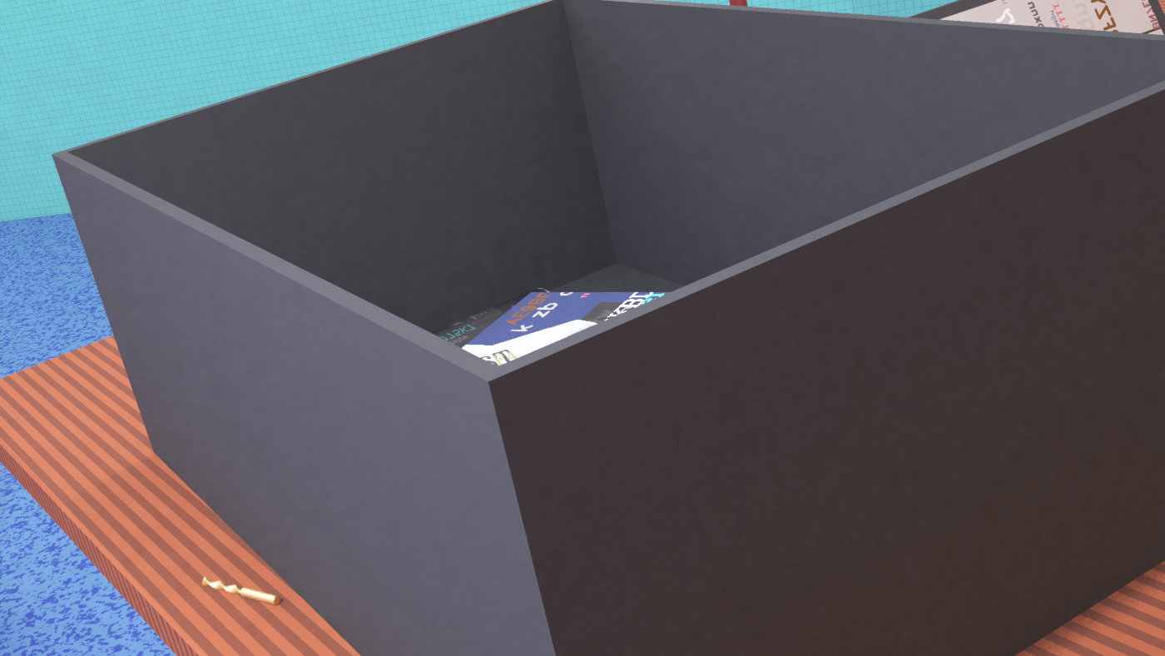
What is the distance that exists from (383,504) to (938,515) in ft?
0.75

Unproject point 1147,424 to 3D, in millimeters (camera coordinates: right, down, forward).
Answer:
(251, 43, 673)

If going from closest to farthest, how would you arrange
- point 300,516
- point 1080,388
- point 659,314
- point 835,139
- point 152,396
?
point 659,314 < point 1080,388 < point 300,516 < point 835,139 < point 152,396

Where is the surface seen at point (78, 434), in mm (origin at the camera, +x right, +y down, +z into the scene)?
(-374, 79, 1125)

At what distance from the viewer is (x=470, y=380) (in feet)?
1.64

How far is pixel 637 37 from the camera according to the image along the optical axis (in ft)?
3.53

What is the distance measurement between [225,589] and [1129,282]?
0.51 m

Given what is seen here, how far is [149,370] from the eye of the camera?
3.171 feet

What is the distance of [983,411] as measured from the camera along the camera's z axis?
61.5 cm

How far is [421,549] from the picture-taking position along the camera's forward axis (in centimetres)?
61.4

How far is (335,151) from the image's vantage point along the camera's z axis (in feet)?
3.53

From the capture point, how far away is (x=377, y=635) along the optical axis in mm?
724

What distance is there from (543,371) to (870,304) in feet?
0.47

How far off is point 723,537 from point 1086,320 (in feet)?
0.64

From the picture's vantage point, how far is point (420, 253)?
1.13m

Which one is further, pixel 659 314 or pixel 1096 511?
pixel 1096 511

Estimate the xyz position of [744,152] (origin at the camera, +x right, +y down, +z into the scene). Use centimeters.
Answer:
(10.9, -11.7, 101.7)

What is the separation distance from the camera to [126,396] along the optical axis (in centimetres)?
117.8

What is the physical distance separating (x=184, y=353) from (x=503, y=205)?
0.36 m

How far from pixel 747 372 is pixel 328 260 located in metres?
0.60

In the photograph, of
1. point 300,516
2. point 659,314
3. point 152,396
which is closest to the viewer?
point 659,314

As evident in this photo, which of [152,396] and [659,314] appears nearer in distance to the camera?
[659,314]

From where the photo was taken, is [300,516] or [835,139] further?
[835,139]
